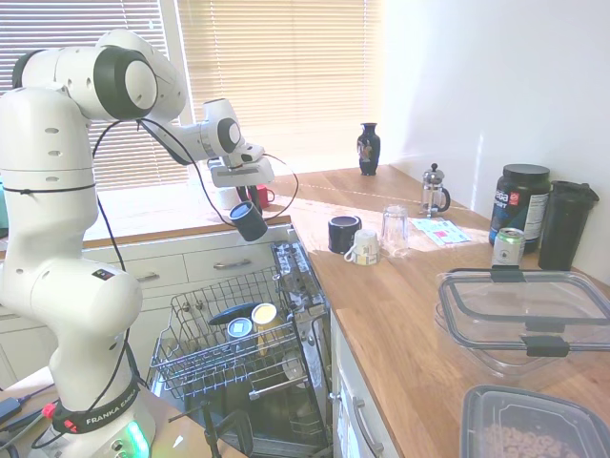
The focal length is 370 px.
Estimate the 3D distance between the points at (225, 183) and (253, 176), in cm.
10.6
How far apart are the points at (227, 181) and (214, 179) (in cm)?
4.3
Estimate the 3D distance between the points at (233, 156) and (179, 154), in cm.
15.0
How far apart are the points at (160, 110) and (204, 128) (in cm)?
20.4
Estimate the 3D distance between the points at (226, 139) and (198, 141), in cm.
7.0
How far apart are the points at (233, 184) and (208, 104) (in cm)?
24.7
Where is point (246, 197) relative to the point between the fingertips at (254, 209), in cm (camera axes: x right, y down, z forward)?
-2.3, -3.4, -3.0
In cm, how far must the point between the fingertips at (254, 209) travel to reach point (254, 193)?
6.6
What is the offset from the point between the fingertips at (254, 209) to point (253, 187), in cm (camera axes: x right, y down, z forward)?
0.3, -6.3, -6.2
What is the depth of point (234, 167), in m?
1.079
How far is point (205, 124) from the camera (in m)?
0.941
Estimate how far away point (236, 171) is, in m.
1.102
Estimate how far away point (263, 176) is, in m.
1.075
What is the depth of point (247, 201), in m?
1.163
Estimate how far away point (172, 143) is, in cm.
92.0
